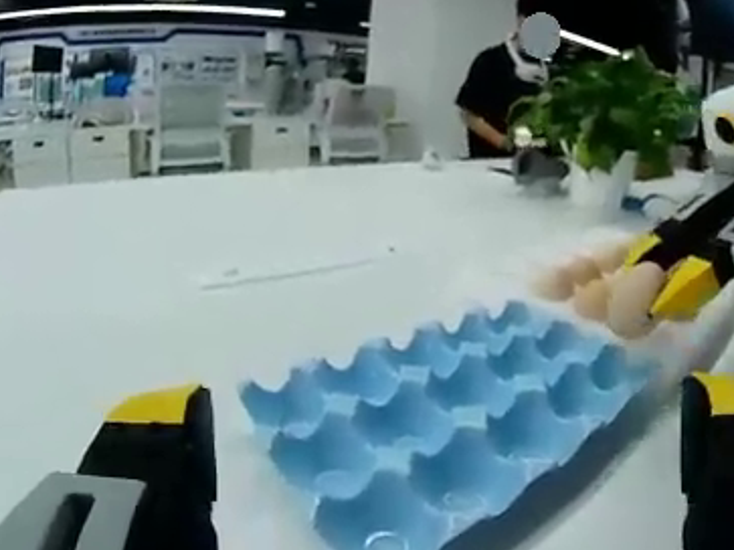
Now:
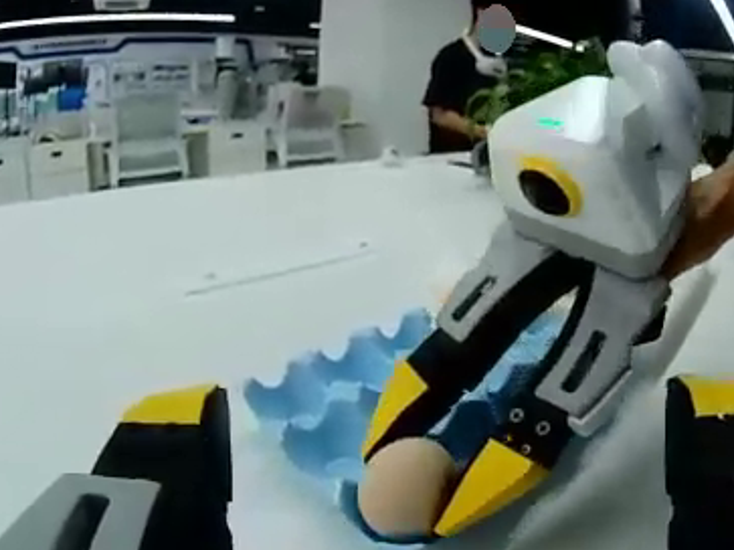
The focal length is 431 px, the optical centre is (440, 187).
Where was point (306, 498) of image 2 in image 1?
[290, 508]
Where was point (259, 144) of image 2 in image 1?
[303, 139]
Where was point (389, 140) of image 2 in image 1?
[430, 142]
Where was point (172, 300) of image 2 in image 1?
[191, 293]
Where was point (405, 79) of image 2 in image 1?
[450, 81]
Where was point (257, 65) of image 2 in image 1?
[306, 61]
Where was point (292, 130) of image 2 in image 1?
[336, 127]
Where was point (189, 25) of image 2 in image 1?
[238, 18]
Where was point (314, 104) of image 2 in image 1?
[359, 102]
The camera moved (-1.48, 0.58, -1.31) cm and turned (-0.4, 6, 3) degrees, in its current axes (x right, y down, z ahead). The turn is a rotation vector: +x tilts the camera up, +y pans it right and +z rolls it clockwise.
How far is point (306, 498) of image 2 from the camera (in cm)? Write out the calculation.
Match in image 1: (290, 508)
Lens distortion: too large to triangulate
Depth by eye ≈ 16.5 cm
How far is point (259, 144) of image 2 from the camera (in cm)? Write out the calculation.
Match in image 1: (303, 139)
Lens distortion: too large to triangulate
Depth by eye ≈ 254.0 cm
